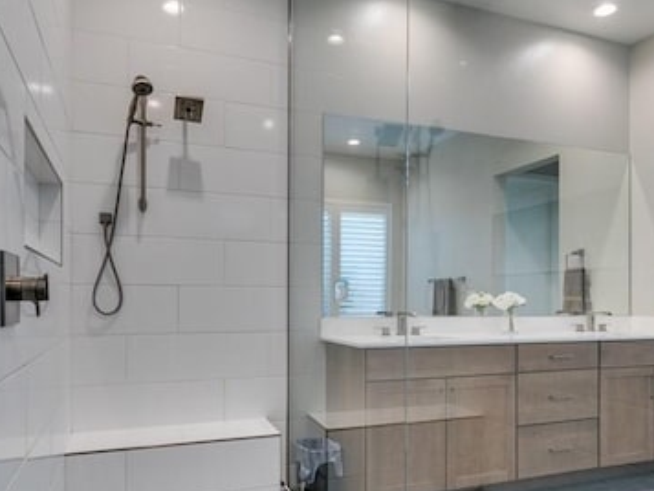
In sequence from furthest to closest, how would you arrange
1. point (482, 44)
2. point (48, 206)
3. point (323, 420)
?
1. point (482, 44)
2. point (323, 420)
3. point (48, 206)

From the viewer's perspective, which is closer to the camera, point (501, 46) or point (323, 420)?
point (323, 420)

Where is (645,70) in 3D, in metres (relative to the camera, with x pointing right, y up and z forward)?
(1.44, 0.77, 2.34)

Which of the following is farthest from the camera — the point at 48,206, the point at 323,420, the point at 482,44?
the point at 482,44

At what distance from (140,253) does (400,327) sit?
1328 mm

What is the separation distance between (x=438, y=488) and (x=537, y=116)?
2148 mm

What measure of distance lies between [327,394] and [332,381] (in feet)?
0.26

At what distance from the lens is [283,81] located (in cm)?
286

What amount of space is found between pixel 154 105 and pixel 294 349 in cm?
144

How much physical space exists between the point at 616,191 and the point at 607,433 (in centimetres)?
127

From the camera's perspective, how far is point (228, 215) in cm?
265

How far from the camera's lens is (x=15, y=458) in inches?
42.1

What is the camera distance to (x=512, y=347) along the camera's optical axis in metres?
2.41

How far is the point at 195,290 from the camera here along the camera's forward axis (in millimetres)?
2547

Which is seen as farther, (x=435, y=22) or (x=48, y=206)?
(x=435, y=22)

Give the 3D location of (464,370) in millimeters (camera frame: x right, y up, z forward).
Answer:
(632, -583, 2209)

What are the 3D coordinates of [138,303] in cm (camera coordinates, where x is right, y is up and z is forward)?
(-93, -30, 244)

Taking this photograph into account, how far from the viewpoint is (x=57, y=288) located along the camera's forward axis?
6.25 ft

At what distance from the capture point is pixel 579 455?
2.33 meters

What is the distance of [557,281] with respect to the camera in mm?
2921

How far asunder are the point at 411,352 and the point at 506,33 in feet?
6.05

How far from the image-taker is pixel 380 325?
7.60 ft

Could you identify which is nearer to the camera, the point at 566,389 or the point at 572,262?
the point at 566,389
